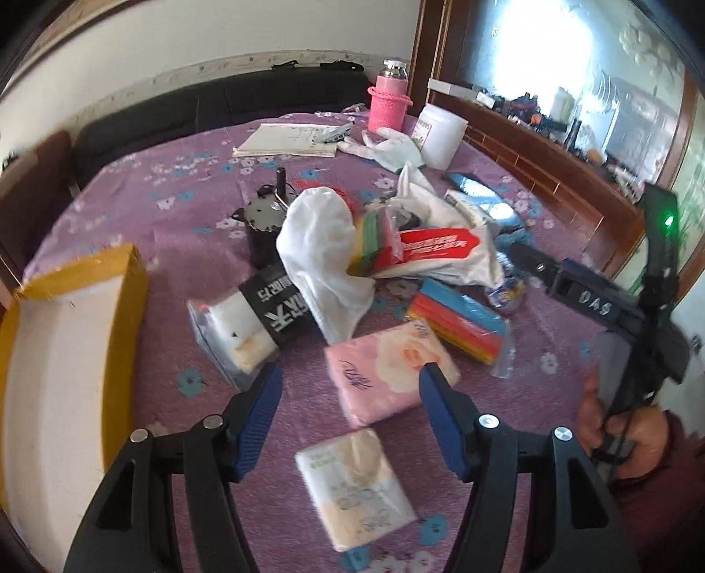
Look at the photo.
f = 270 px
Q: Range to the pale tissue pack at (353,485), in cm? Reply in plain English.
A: From the lens, the pale tissue pack at (353,485) is about 12.1 cm away.
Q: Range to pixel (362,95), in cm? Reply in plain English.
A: From the lens, pixel (362,95) is about 127.3 cm away.
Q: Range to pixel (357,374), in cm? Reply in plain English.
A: From the lens, pixel (357,374) is about 16.1 cm away.
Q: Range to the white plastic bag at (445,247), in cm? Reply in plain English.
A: From the lens, the white plastic bag at (445,247) is about 21.3 cm away.
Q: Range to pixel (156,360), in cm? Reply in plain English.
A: From the lens, pixel (156,360) is about 17.0 cm away.
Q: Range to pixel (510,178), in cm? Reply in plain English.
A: From the lens, pixel (510,178) is about 40.4 cm away.
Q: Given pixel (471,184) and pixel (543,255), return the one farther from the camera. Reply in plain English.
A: As for pixel (471,184) and pixel (543,255), the farther away is pixel (471,184).
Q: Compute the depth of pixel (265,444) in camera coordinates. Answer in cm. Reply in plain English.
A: Pixel (265,444) sits 14.7 cm from the camera.
